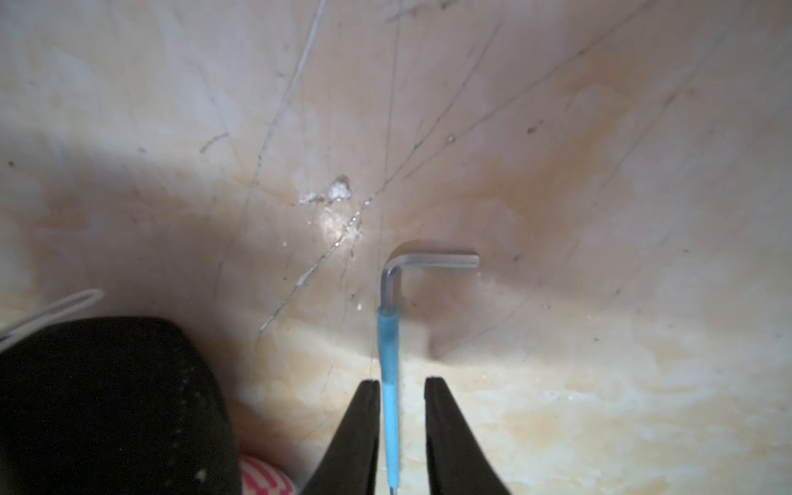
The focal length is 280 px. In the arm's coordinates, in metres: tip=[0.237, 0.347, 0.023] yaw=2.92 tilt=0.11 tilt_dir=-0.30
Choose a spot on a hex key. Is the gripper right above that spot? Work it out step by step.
Hex key: pixel (387, 339)
Spot straight below the gripper: (403, 367)
Error right in the picture: about -0.005 m
Error up in the picture: about 0.018 m
Picture right, in the arm's axes = (cos(yaw), sin(yaw)) = (cos(2.92), sin(2.92)) = (-0.976, 0.220)
Picture up, in the arm's axes = (-sin(yaw), cos(yaw)) = (-0.220, -0.976)
Move = error right * picture right + error up * picture up = -0.005 * (-0.976, 0.220) + 0.018 * (-0.220, -0.976) = (0.001, -0.019) m
Target = tip + move = (0.237, 0.347) + (0.001, -0.019) = (0.238, 0.328) m
Length of the move = sqrt(0.001^2 + (-0.019)^2) = 0.019 m
Lined up (within 0.02 m)? 0.019 < 0.02, so yes
